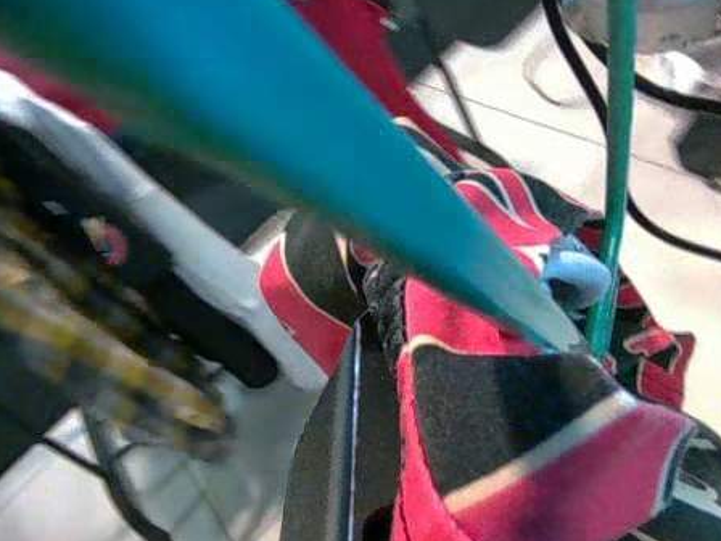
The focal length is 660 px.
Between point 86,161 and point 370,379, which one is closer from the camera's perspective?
point 370,379

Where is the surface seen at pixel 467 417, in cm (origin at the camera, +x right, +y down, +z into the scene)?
(1.1, 1.5, 6.8)

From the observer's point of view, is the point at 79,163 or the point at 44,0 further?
the point at 79,163

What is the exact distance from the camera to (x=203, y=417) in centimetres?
107.4

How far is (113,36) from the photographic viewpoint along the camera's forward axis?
8.0 centimetres

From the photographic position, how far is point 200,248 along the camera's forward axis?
0.99 m

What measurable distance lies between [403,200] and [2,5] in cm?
5.7

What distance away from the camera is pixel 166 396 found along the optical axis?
1.04 m

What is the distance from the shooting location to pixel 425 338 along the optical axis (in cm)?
7.4

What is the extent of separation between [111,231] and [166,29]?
0.94 meters

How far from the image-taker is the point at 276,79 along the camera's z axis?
0.08 m

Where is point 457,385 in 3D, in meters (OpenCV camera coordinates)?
(0.010, 0.012, 0.070)

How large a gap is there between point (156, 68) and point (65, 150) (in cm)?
93.3

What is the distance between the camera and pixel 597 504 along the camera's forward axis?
0.07 m

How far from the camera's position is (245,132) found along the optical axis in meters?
0.08

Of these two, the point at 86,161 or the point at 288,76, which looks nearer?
the point at 288,76

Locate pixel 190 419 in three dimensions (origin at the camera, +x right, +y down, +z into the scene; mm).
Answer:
(-273, 238, 1060)

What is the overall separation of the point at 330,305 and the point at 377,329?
0.04 meters

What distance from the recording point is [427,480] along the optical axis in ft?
0.21

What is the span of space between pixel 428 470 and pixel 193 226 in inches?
37.79

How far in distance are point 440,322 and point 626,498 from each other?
0.03m
